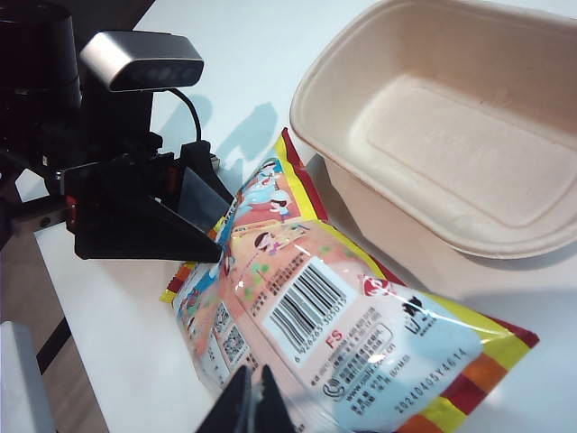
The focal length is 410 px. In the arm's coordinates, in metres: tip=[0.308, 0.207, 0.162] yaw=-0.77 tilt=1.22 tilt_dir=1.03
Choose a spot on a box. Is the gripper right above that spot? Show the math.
Box: at (505, 226)
Going straight down, the gripper lands at: (366, 417)
Offset right in the image ≈ 0.057 m
Offset up in the image ≈ 0.088 m
Image right, in the arm's axes = (cos(yaw), sin(yaw)) = (cos(-0.77), sin(-0.77)) = (0.718, -0.696)
Image up, in the arm's axes = (-sin(yaw), cos(yaw)) = (0.696, 0.718)
Move = offset right · image right + offset up · image up = 0.057 · (0.718, -0.696) + 0.088 · (0.696, 0.718) = (0.102, 0.024) m
Target = tip + move = (0.308, 0.207) + (0.102, 0.024) = (0.410, 0.231) m
Length of the move = √(0.102² + 0.024²) = 0.105 m
Lined up (within 0.02 m)? 0.105 ≥ 0.02, so no
